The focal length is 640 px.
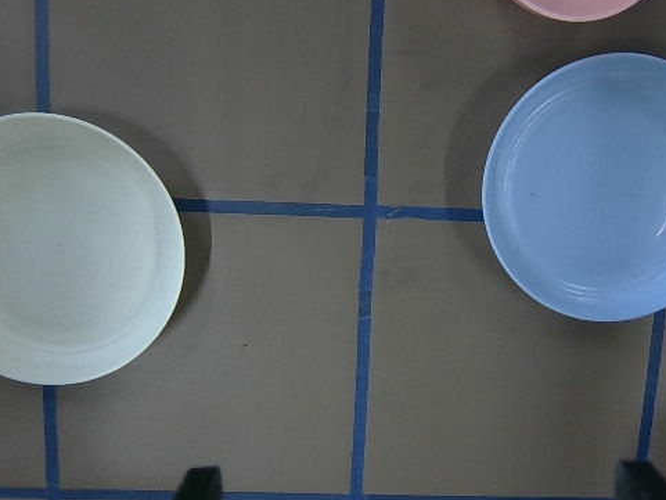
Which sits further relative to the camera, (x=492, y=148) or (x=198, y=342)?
(x=198, y=342)

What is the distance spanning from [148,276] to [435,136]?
0.244 metres

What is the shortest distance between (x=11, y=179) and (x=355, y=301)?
0.895 feet

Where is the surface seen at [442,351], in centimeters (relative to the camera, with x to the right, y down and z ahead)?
(8.8, 8.1, 51.5)

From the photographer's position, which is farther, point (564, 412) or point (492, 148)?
point (564, 412)

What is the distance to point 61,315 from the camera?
509 mm

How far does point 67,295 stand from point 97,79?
0.165 metres

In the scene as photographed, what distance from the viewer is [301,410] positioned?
1.719ft

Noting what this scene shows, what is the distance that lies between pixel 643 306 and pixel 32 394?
486 mm

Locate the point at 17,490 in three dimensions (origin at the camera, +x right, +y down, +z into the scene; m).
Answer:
(-0.256, 0.196, 0.537)

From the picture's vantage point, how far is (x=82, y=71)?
486 millimetres

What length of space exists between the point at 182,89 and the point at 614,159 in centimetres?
33.2

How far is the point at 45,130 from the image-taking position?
47.2cm

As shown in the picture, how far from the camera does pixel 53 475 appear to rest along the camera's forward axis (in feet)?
1.756

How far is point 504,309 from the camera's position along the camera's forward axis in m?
0.510

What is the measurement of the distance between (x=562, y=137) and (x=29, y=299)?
1.399ft

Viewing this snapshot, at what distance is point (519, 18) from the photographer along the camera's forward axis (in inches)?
18.71

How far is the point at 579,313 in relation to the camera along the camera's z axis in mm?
490

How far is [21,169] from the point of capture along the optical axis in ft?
1.604

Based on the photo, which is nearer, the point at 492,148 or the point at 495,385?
the point at 492,148

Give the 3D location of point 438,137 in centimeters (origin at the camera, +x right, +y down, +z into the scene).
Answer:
(8.1, -8.6, 48.9)
